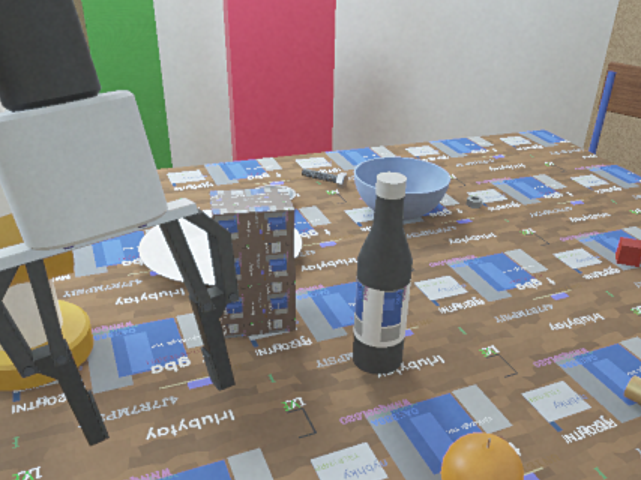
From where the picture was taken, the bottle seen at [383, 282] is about 653mm away.
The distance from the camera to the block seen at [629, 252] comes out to 938mm.
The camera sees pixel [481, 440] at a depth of 531mm.
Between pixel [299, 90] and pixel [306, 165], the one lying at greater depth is pixel [299, 90].
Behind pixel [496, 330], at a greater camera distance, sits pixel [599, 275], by 130mm.
